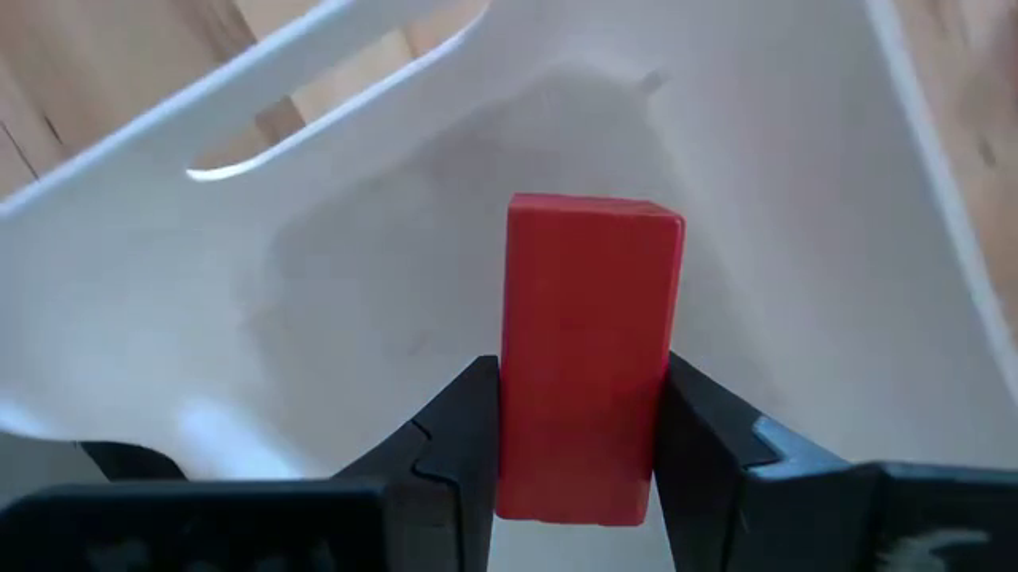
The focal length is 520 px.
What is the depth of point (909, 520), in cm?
3.7
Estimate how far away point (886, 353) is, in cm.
16.3
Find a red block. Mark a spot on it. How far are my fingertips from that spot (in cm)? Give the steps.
Where the fingertips would meet: at (568, 376), depth ≈ 10.9 cm
Red block: at (589, 318), depth ≈ 8.4 cm
Forward = object depth − fingertip depth = 8.4 − 10.9 = -2.5 cm
Right of the fingertips ≈ 0.1 cm
Down from the fingertips ≈ -1.4 cm
Total distance = √(forward² + right² + down²) = √((-2.5)² + 0.1² + (-1.4)²) = 2.9 cm
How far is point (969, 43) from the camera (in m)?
0.145
